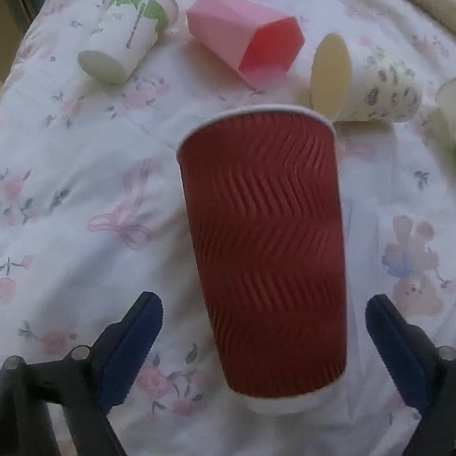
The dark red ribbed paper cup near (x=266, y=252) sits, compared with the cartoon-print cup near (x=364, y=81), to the left in the photo.
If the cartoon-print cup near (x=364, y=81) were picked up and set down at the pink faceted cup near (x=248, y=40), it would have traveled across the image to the left.
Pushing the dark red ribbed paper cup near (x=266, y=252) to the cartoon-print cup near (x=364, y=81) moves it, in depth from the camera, farther
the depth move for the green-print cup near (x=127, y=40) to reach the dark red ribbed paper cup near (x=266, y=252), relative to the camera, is closer
